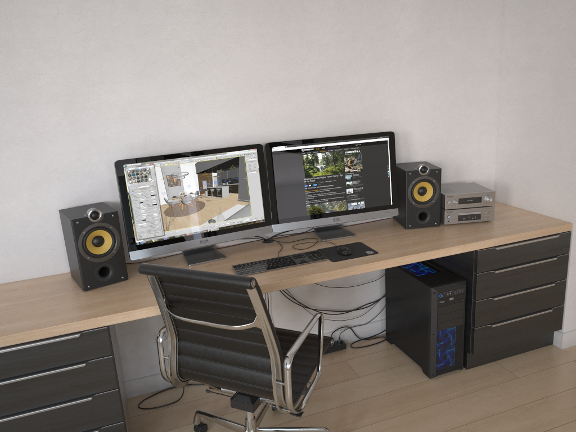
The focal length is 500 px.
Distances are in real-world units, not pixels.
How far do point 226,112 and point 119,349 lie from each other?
1347mm

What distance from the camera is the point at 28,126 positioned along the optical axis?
2.21 metres

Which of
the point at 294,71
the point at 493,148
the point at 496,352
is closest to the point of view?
the point at 294,71

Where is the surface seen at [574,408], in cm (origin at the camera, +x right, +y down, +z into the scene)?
(136, 92, 237)

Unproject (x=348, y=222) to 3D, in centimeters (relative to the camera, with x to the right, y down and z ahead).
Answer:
(35, 4, 289)

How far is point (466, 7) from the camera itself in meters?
2.83

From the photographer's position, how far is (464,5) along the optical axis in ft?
9.27

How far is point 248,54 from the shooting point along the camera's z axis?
2.47m

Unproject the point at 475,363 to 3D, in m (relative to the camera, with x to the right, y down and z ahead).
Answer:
(1.03, 0.81, 2.73)

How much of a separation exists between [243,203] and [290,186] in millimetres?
265

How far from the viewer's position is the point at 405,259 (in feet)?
7.73

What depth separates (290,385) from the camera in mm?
1742

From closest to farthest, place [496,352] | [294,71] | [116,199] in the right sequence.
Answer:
1. [116,199]
2. [294,71]
3. [496,352]

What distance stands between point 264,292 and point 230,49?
3.91ft

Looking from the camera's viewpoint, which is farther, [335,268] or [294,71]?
[294,71]

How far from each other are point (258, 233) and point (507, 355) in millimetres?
1574

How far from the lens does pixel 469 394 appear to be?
8.26ft

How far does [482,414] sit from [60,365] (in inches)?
74.5

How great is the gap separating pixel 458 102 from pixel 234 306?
1979 millimetres

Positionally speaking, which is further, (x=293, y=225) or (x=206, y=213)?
(x=293, y=225)

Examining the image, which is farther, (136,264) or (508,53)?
(508,53)

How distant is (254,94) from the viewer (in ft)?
8.30

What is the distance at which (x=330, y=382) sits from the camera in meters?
2.69
